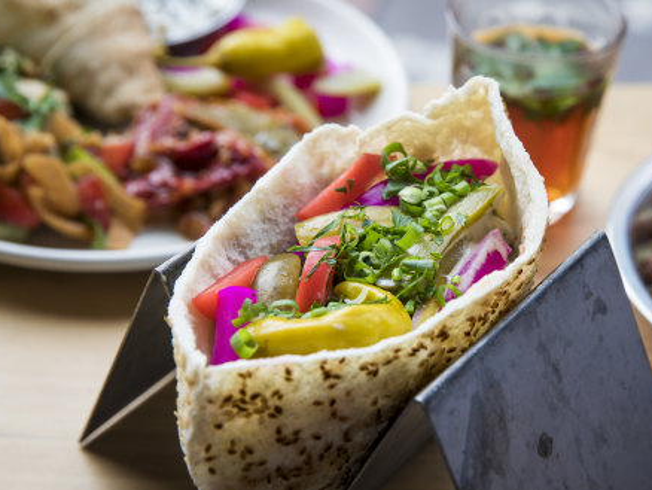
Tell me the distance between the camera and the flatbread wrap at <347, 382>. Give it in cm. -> About 36.9 centimetres from the camera.
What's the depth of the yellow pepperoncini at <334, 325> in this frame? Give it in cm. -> Approximately 36.9 centimetres.
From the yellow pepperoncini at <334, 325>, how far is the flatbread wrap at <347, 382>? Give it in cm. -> Looks like 1.7 centimetres.
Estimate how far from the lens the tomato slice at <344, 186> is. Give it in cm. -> Around 42.9 centimetres.
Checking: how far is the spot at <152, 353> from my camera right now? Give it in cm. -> It's about 43.6 centimetres away.
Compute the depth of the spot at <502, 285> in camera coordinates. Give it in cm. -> Depth: 38.6 centimetres.
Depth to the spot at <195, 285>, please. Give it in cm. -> 39.2 centimetres.
